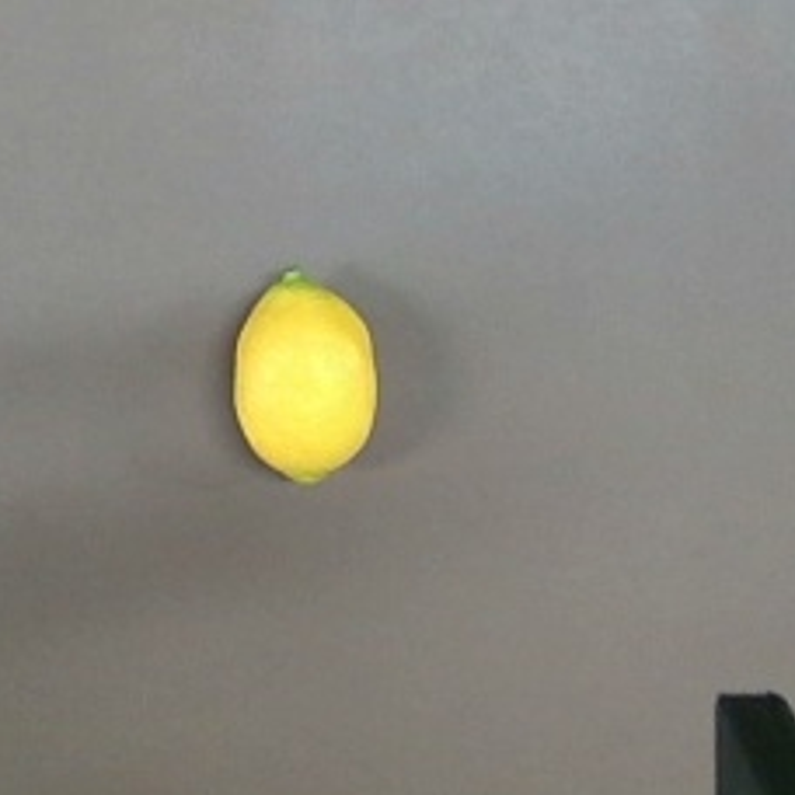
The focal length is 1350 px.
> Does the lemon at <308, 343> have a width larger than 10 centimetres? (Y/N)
N.
